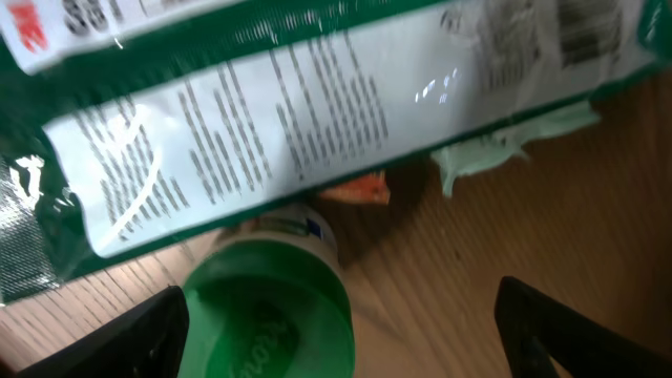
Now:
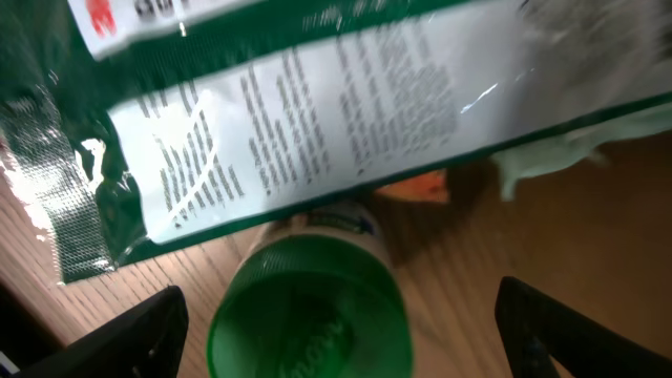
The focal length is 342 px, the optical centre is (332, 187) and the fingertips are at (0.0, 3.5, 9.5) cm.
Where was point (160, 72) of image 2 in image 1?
[95, 88]
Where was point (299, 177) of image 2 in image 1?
[242, 185]
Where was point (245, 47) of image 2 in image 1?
[181, 62]
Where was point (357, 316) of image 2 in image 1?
[300, 315]
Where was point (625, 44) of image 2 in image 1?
[535, 52]
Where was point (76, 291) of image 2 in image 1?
[23, 312]
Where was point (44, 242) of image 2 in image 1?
out of view
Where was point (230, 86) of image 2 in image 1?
[168, 100]
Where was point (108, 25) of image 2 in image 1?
[38, 40]
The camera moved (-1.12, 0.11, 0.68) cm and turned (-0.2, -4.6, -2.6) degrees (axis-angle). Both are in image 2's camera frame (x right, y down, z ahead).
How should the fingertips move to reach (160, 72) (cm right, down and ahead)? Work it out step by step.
Match in image 1: (95, 88)
Lens distortion: small
Corrected for the turn = (95, 88) rotated by (0.2, 4.6, 2.6) degrees = (138, 82)
Disparity in x = 138 − 160 = -22 px
Pixels from centre = 138 − 332 = -194 px
Depth = (focal length × move right − pixels from centre × move ahead) ÷ disparity = (342 × (-1.12) − (-194) × 0.68) ÷ (-22) = (-383.04 − (-131.92)) ÷ (-22) = -251.12 ÷ (-22) = 11.4 cm
Right of the camera = (x − centre x) × depth ÷ focal length = (160 − 332) × 11.4 ÷ 342 = -5.7 cm
Down from the camera = (y − centre y) × depth ÷ focal length = (72 − 187) × 11.4 ÷ 342 = -3.8 cm
From the fingertips = (right, down, depth) − fingertips = (-5.7, -3.8, 11.4) − (0.0, 3.5, 9.5) = (-5.7, -7.3, 1.9) cm
If I closed now, would that point be between the fingertips? no
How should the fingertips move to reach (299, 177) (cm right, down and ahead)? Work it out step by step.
Match in image 1: (242, 185)
Lens distortion: small
Corrected for the turn = (242, 185) rotated by (0.2, 4.6, 2.6) degrees = (271, 180)
Disparity in x = 271 − 299 = -28 px
Pixels from centre = 271 − 332 = -61 px
Depth = (focal length × move right − pixels from centre × move ahead) ÷ disparity = (342 × (-1.12) − (-61) × 0.68) ÷ (-28) = (-383.04 − (-41.48)) ÷ (-28) = -341.56 ÷ (-28) = 12.2 cm
Right of the camera = (x − centre x) × depth ÷ focal length = (299 − 332) × 12.2 ÷ 342 = -1.2 cm
Down from the camera = (y − centre y) × depth ÷ focal length = (177 − 187) × 12.2 ÷ 342 = -0.4 cm
From the fingertips = (right, down, depth) − fingertips = (-1.2, -0.4, 12.2) − (0.0, 3.5, 9.5) = (-1.2, -3.9, 2.7) cm
If I closed now, would that point be between the fingertips? no
